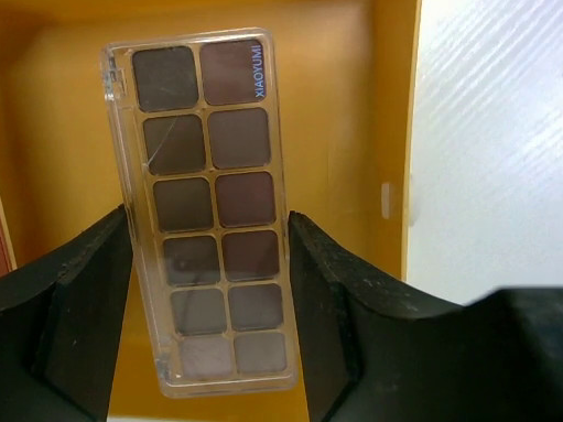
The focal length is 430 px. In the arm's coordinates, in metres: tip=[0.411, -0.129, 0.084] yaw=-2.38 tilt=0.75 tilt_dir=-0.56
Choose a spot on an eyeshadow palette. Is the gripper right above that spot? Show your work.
Eyeshadow palette: at (192, 99)
Where the gripper would land: (212, 220)
Offset right in the image ~ -0.002 m
Offset up in the image ~ 0.041 m
Image right, in the arm's axes = (cos(yaw), sin(yaw)) = (cos(-2.38), sin(-2.38)) = (-0.724, -0.690)
Image up, in the arm's axes = (-sin(yaw), cos(yaw)) = (0.690, -0.724)
Move = offset right * image right + offset up * image up = -0.002 * (-0.724, -0.690) + 0.041 * (0.690, -0.724) = (0.030, -0.028) m
Target = tip + move = (0.411, -0.129) + (0.030, -0.028) = (0.441, -0.157) m
Length of the move = sqrt(0.030**2 + (-0.028)**2) = 0.041 m
Lined up (within 0.02 m)? 0.041 >= 0.02, so no
